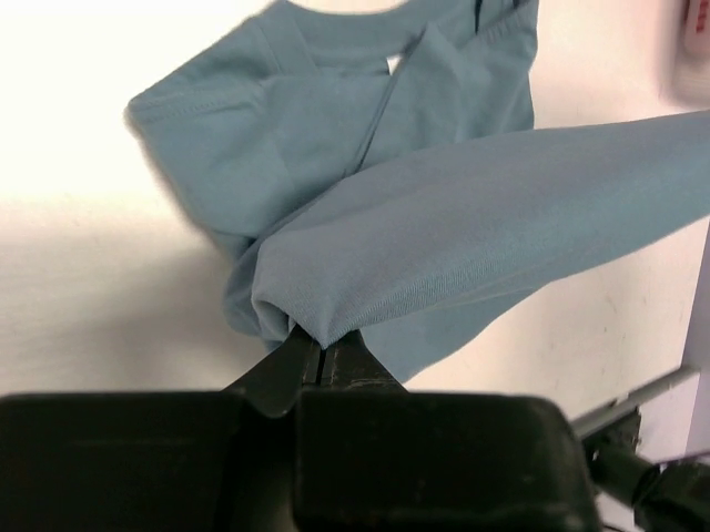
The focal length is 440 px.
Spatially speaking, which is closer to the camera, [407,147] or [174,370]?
[174,370]

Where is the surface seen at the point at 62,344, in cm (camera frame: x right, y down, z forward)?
(-14.5, 3.8, 22.0)

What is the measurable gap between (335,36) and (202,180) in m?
0.12

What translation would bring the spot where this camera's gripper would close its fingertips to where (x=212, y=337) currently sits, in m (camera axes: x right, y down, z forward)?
(-0.075, 0.024, 0.111)

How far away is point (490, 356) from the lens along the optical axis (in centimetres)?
40.1

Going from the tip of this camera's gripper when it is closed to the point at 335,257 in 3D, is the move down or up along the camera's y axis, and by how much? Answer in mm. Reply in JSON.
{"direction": "up", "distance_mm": 21}

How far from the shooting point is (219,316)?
0.26 m

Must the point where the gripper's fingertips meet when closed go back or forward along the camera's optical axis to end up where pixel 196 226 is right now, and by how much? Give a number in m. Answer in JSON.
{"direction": "forward", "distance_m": 0.093}

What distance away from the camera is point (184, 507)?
0.03m

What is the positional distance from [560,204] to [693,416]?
2.515ft

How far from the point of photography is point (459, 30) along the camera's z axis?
0.30m

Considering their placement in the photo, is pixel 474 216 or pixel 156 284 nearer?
pixel 474 216

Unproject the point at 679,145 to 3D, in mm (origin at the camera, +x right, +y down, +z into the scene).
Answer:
(144, -54, 186)

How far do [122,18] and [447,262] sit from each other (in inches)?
7.56

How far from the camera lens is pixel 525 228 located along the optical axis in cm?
16.2

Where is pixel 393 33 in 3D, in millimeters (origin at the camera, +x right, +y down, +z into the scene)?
(30, -152, 277)

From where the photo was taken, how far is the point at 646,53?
43.0 cm

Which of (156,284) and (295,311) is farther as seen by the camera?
(156,284)

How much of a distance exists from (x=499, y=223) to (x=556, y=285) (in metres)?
0.31

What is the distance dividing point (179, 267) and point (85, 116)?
0.09m

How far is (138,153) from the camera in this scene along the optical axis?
220 millimetres

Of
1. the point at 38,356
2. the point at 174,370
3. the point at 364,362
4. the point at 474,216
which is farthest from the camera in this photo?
the point at 174,370

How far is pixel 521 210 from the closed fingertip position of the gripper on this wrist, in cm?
8.5

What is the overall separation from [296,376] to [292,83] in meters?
0.21

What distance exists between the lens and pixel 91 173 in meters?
0.21

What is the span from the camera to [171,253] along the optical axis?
23.8cm

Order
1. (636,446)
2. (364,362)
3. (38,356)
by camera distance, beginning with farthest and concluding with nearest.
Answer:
(636,446)
(38,356)
(364,362)
